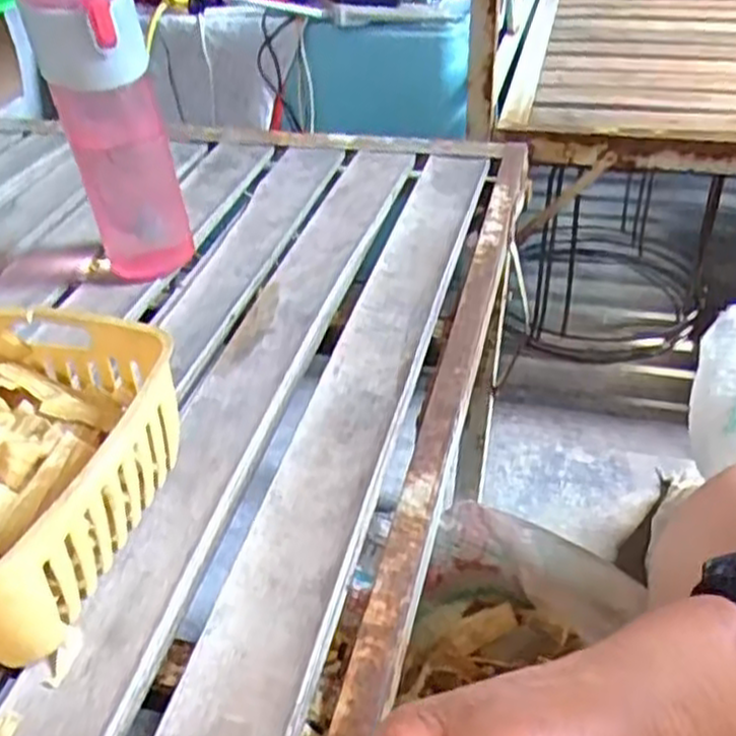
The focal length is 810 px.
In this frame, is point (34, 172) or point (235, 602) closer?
point (235, 602)

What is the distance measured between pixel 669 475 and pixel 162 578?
2.448ft

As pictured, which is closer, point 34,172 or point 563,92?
point 34,172

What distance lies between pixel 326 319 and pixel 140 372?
158 millimetres

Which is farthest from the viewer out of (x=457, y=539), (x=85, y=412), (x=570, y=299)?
(x=570, y=299)

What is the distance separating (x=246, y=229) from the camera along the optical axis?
70.2 centimetres

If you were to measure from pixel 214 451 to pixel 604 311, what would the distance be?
95.7 centimetres

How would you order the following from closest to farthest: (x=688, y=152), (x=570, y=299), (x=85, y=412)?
(x=85, y=412)
(x=688, y=152)
(x=570, y=299)

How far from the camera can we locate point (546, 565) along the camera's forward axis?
678 mm

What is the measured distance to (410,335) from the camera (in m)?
0.556

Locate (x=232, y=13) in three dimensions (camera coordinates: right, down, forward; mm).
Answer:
(-189, -496, 1148)

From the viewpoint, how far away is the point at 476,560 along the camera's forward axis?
73.3cm

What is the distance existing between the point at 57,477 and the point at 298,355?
191 millimetres

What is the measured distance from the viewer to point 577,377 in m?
1.173

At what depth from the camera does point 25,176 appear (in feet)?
2.608

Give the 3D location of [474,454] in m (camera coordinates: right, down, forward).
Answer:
(0.117, 0.095, 0.887)

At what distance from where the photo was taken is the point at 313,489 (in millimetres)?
455

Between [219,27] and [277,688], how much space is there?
1043 millimetres

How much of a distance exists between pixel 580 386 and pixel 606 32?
53.2cm

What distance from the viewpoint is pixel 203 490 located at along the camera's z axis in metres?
0.450

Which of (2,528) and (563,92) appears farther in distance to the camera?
(563,92)

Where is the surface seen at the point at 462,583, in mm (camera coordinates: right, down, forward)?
(84, 192, 717)

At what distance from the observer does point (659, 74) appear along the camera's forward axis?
1090 mm
